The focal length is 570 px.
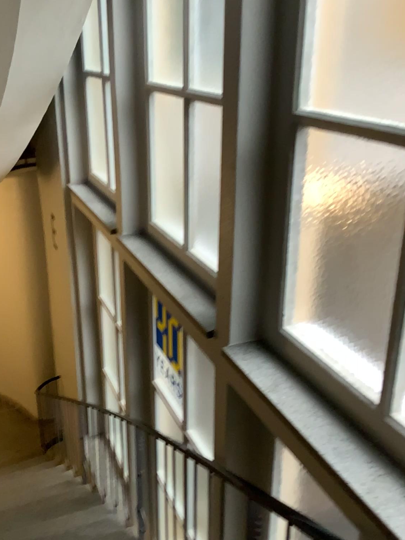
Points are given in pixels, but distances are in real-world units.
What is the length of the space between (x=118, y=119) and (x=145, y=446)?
237 centimetres

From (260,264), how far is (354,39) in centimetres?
92

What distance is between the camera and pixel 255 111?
6.93 feet

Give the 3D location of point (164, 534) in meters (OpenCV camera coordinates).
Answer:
(-0.23, 1.57, 3.39)

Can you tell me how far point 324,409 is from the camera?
2050 millimetres

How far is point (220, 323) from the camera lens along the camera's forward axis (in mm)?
2475

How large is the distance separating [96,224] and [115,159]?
2.50 ft

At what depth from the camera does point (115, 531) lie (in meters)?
3.92

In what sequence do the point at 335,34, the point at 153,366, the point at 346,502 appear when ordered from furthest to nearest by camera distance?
the point at 153,366 > the point at 335,34 > the point at 346,502

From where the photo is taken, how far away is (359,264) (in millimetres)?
1848

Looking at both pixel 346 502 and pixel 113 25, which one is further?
pixel 113 25

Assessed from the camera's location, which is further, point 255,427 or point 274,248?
point 255,427

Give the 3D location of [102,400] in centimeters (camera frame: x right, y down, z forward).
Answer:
(-86, 113, 493)

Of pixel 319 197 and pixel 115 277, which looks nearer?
pixel 319 197

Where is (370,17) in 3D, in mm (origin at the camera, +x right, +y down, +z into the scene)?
(584, -877, 1971)

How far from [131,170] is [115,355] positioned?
1546 mm

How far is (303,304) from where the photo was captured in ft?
7.67

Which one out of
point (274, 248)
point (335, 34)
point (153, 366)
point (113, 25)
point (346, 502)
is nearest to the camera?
point (346, 502)

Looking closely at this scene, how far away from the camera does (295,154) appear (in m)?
2.09

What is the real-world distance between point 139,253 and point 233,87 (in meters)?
1.63

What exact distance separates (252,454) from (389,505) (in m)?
1.12

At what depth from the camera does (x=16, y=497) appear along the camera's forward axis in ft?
16.1

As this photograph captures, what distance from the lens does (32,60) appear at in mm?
3054
